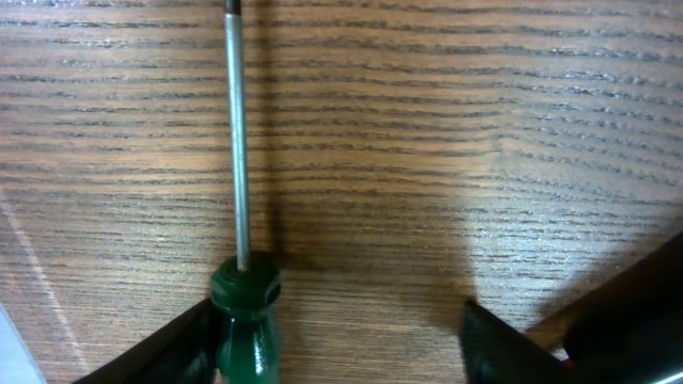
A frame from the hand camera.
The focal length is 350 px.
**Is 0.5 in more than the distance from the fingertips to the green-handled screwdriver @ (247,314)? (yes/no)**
no

